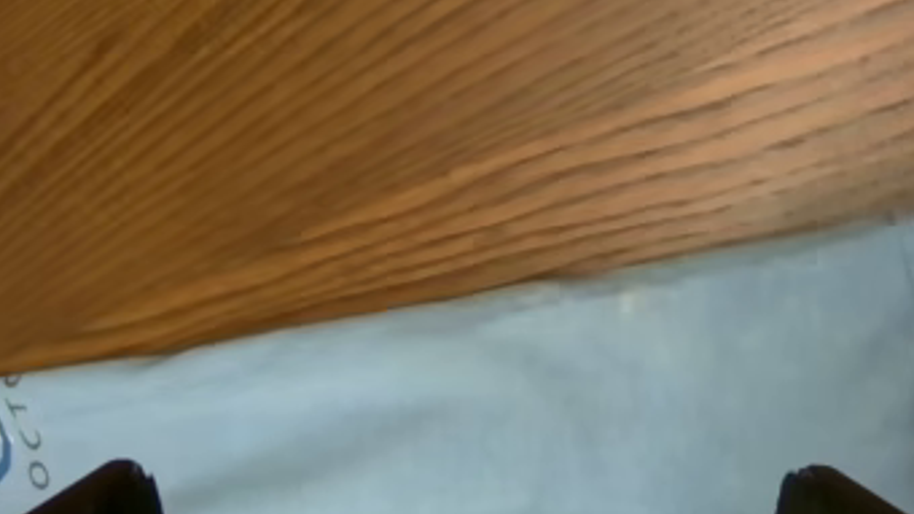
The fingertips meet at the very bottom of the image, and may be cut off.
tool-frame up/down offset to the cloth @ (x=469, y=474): 154 mm down
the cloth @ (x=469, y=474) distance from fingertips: 232 mm
